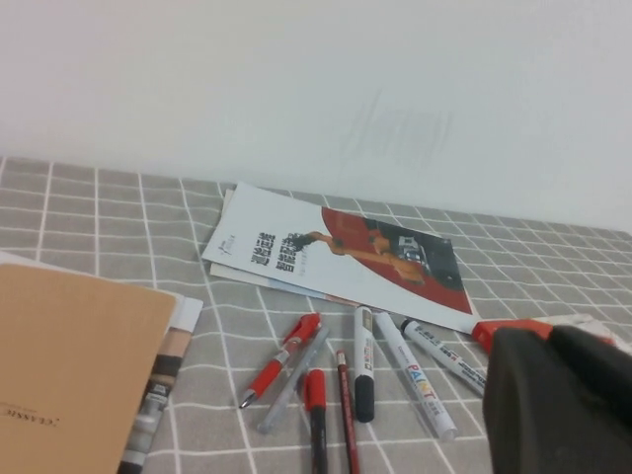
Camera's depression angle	26 degrees
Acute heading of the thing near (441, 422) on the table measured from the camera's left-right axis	74 degrees
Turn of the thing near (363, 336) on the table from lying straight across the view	87 degrees
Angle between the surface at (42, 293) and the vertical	88 degrees
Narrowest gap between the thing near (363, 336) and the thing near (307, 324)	3.0 centimetres
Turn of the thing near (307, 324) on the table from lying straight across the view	67 degrees
